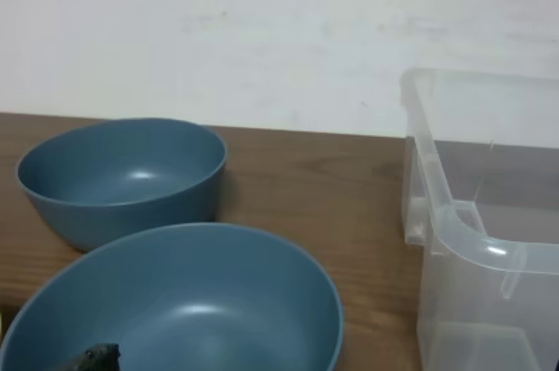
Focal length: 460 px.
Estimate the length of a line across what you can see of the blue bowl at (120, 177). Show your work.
Real size ≈ 15.7 cm
Edges: (30, 202), (226, 153)
Size in pixels = √((226 − 30)² + (202 − 153)²) = 202 px
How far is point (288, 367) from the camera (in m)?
0.285
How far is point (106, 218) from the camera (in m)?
0.325
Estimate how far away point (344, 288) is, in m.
0.360
